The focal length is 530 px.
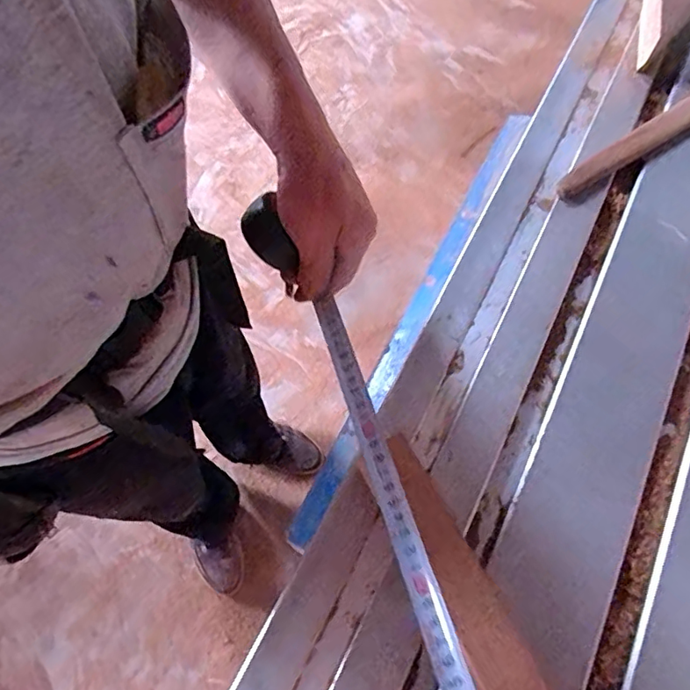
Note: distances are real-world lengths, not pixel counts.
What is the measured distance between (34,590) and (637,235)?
129.5cm

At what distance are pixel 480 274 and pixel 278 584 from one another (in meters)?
0.93

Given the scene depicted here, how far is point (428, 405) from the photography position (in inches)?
17.00

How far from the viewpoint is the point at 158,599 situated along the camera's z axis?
1.15m

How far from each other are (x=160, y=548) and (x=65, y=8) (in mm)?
1170

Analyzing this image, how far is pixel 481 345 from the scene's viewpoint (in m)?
0.46

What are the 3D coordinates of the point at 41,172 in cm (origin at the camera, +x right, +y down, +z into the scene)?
(-13.0, -7.4, 22.8)

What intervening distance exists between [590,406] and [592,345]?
0.06m

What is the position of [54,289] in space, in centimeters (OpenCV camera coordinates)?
(-14.8, -2.8, 27.1)

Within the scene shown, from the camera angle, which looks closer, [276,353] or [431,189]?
[276,353]

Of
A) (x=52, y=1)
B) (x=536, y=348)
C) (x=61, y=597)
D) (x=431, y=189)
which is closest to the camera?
(x=52, y=1)

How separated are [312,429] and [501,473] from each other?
0.90 metres

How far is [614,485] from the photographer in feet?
1.36

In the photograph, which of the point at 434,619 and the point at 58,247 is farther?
the point at 434,619

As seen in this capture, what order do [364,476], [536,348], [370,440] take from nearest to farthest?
[370,440] < [364,476] < [536,348]

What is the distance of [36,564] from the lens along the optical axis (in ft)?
3.81

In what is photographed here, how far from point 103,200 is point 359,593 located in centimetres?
30.4

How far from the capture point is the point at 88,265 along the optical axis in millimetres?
279

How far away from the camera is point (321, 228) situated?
38.5 centimetres

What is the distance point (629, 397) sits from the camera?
1.444 feet

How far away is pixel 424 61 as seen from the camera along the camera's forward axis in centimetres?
176.8

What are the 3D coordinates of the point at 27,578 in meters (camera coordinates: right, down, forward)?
(-0.682, 0.503, 1.144)

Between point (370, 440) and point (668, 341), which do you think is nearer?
point (370, 440)
